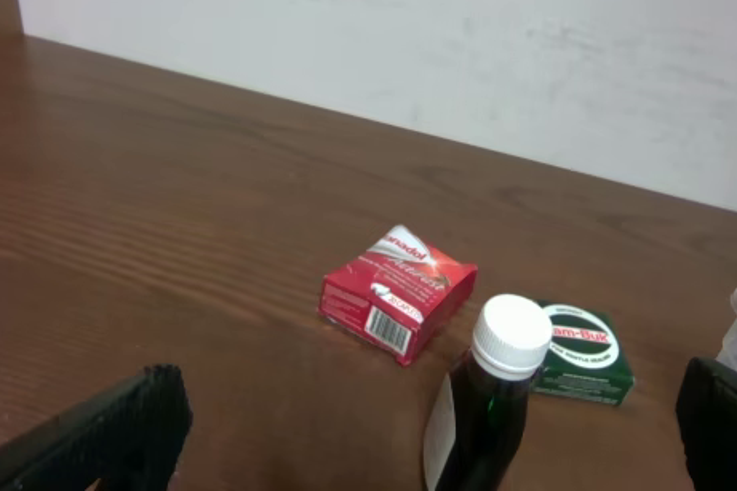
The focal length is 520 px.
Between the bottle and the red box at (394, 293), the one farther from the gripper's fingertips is the red box.
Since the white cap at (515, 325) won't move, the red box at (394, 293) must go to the right in the image to meet it.
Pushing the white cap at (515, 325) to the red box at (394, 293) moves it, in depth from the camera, farther
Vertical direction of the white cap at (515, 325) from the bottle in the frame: up
